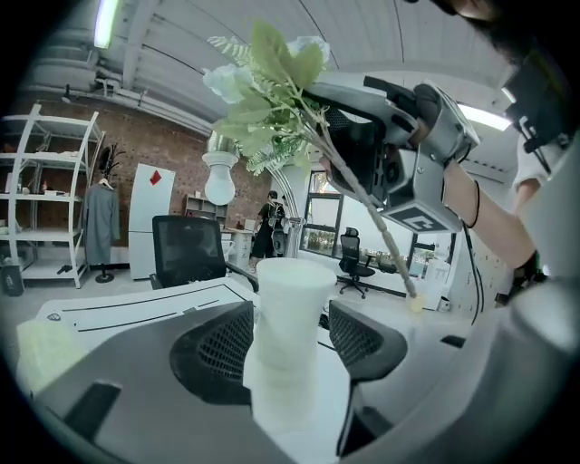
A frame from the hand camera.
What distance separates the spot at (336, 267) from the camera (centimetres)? 298 centimetres
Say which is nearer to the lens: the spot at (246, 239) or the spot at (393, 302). The spot at (393, 302)
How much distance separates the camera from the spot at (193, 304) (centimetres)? 28 centimetres
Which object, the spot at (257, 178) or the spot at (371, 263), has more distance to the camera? The spot at (257, 178)
